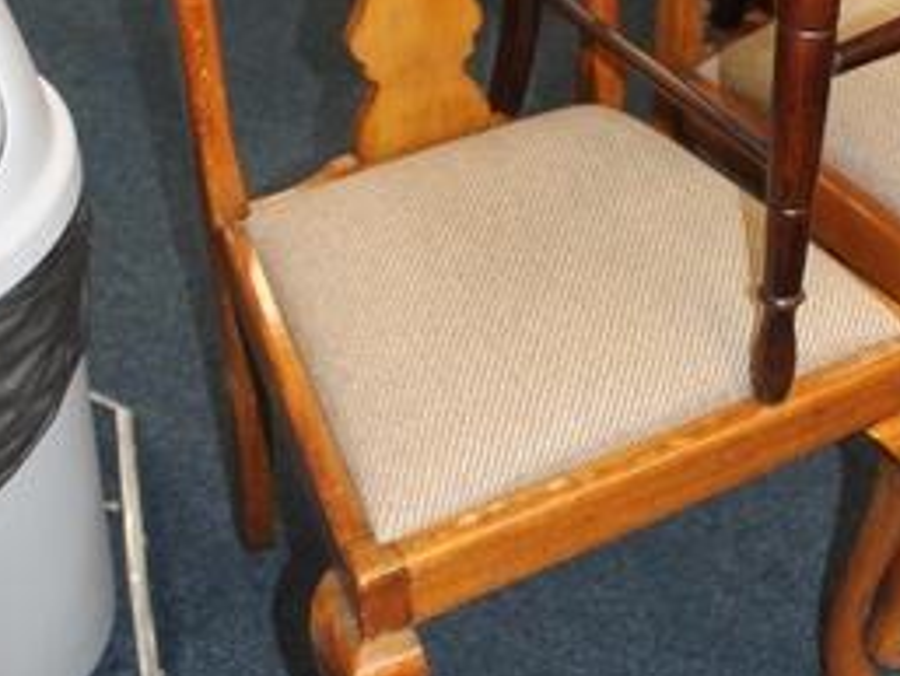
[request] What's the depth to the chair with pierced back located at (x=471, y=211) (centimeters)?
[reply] 161.5cm.
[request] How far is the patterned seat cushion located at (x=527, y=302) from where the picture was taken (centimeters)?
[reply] 152.7cm.
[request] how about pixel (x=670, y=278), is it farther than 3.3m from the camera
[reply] No.
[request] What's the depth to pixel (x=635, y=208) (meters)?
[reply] 1.624m.
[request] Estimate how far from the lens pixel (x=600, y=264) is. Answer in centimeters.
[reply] 156.4cm.
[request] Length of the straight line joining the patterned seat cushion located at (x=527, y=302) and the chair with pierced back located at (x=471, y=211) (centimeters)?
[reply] 11.6cm.
